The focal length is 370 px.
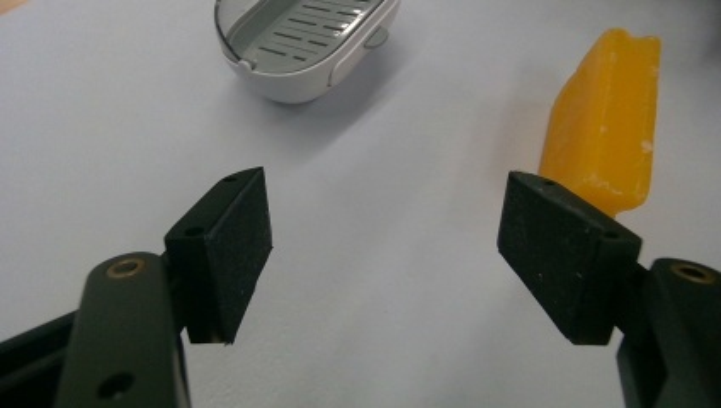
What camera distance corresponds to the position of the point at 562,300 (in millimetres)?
83

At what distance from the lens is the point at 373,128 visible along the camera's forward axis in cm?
25.5

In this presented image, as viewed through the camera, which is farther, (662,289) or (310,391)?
(310,391)

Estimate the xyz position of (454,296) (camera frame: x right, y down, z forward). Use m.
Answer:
(0.054, 0.053, 0.211)

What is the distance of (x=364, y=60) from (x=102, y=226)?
0.210 meters

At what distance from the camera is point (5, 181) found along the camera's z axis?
0.234m

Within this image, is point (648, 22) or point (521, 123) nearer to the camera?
point (521, 123)

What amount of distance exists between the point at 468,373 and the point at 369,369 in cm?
5.2

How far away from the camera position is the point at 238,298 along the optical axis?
86 millimetres

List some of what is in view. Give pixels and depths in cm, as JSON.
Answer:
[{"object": "bar", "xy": [606, 123], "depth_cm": 18.0}]

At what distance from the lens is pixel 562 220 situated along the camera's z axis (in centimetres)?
8.3

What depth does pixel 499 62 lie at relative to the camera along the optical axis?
0.921 ft

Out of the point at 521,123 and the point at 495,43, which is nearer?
the point at 521,123

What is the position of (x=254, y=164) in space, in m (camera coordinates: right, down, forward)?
(-0.070, -0.027, 0.243)

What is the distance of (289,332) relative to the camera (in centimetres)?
20.1

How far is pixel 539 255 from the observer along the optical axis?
92 mm

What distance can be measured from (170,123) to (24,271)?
12.1cm

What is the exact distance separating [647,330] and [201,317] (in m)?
0.087
